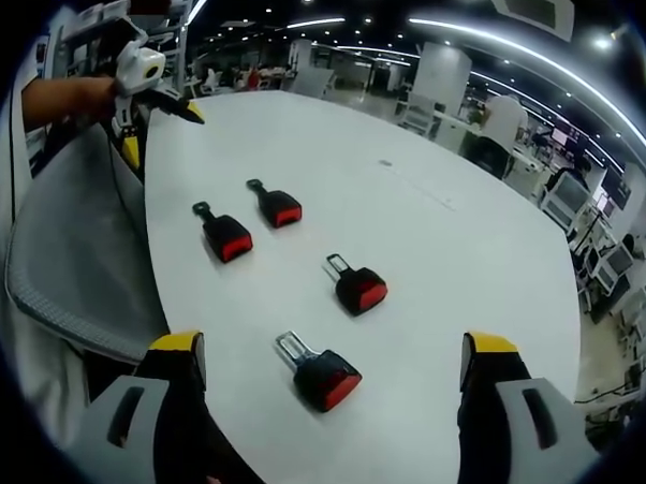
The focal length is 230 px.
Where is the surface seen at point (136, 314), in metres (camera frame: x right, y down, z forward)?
(-0.226, 0.090, 0.196)

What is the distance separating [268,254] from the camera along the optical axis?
32.5 cm

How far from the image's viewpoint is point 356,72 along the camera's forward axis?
4.68 m

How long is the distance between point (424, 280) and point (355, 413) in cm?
23.0

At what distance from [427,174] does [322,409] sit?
2.555 ft

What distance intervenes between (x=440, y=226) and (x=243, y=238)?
0.41 m

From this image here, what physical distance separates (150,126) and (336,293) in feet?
4.14

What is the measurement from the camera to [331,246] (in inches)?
14.18

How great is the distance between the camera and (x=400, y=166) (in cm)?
71.7

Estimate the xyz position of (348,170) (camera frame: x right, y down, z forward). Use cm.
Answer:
(7.0, -20.0, 60.7)

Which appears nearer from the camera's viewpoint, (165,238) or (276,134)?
(165,238)

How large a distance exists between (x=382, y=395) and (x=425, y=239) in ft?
1.02

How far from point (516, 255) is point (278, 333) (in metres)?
0.60

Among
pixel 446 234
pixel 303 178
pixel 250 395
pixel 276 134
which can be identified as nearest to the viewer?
pixel 250 395

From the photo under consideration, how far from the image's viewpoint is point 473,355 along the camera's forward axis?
0.07m

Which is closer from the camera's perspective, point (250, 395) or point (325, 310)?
point (250, 395)

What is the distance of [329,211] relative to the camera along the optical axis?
1.419ft

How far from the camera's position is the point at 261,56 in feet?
12.89

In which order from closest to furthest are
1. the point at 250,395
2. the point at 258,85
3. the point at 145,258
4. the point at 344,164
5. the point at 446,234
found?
the point at 250,395
the point at 145,258
the point at 446,234
the point at 344,164
the point at 258,85

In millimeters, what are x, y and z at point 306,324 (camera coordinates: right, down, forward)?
(-19, 96, 251)

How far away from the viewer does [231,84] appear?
3.75 meters

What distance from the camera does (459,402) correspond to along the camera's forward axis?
183 mm
